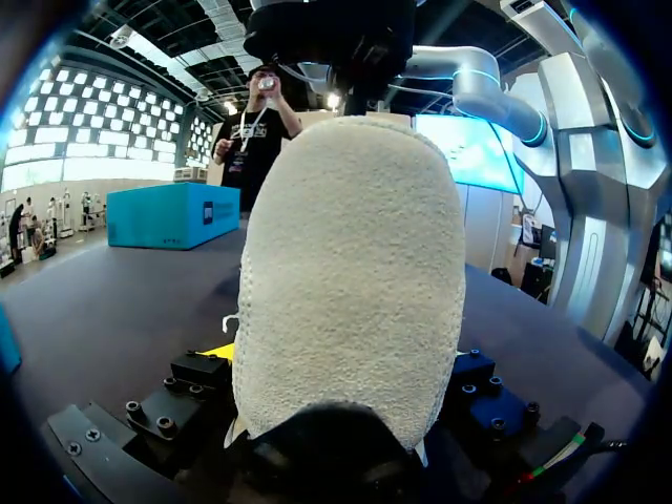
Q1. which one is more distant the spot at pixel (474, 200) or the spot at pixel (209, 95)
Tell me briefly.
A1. the spot at pixel (209, 95)

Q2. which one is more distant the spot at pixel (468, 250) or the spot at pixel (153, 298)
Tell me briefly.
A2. the spot at pixel (468, 250)

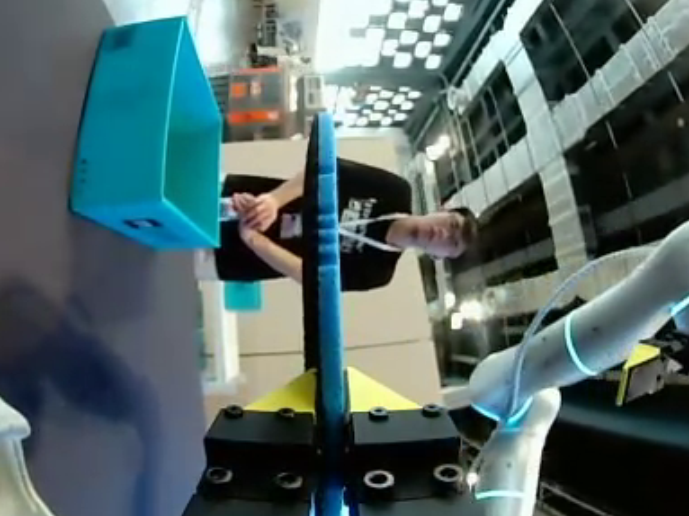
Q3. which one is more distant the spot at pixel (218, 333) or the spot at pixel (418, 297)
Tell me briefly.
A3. the spot at pixel (418, 297)

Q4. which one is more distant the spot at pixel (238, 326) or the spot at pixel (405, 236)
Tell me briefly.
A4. the spot at pixel (238, 326)

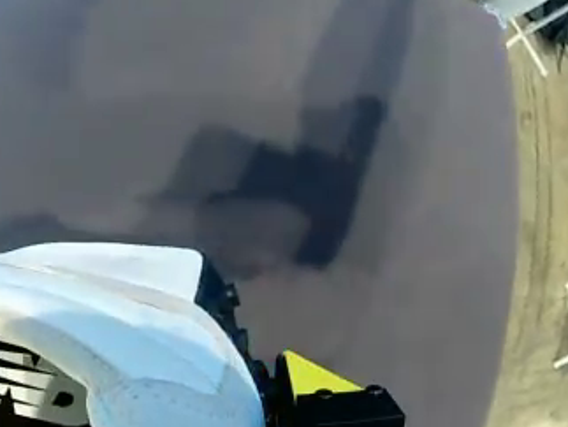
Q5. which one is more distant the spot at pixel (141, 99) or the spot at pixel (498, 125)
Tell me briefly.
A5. the spot at pixel (498, 125)

